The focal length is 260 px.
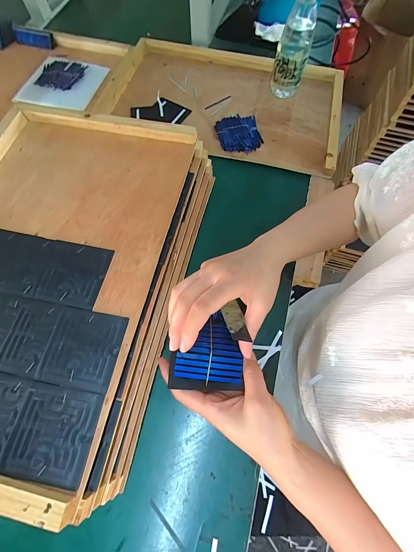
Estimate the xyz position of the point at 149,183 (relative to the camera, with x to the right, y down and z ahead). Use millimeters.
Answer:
(-82, -133, 378)

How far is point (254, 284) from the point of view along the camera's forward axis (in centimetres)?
26.6

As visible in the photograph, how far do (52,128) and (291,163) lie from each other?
414 millimetres

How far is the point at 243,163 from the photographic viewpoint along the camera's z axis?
1.657 feet

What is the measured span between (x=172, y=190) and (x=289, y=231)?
0.170 meters

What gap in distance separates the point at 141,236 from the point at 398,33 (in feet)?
6.097

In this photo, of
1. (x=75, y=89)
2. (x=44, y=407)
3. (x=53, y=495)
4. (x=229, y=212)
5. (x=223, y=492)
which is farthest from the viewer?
(x=75, y=89)

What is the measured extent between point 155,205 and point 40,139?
0.232 meters

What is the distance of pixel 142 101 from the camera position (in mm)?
569

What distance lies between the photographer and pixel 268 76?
23.52 inches

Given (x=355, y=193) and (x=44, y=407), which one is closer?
(x=44, y=407)

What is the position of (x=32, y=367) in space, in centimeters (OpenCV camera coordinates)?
(-18.5, 9.7, 28.0)

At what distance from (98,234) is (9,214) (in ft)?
0.434

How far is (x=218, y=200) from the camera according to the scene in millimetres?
480

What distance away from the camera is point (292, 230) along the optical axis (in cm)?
33.7

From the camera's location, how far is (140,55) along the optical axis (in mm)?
608

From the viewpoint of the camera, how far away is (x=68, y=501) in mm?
227

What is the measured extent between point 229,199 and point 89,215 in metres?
0.245

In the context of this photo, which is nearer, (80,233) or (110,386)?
(110,386)

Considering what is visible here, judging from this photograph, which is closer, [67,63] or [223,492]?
[223,492]

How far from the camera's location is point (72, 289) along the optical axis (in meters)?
0.315

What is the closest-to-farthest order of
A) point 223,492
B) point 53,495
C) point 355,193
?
point 53,495, point 223,492, point 355,193

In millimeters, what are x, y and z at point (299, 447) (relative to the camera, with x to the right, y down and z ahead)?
(95, 177, 271)
